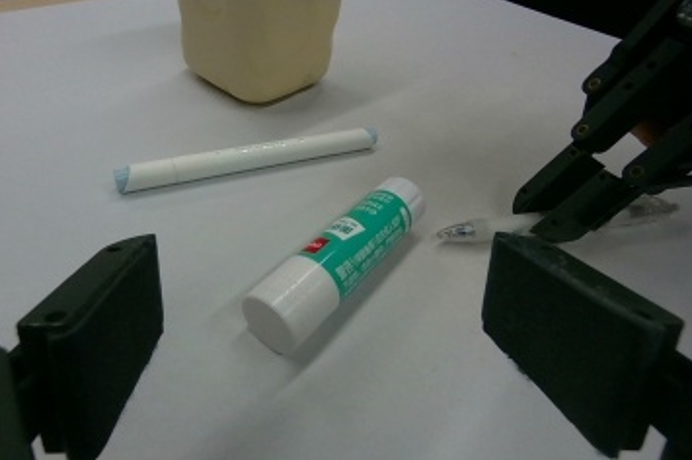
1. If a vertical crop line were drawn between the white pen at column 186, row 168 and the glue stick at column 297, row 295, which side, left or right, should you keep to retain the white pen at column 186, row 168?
left
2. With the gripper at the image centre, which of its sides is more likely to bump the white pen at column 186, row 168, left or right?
left
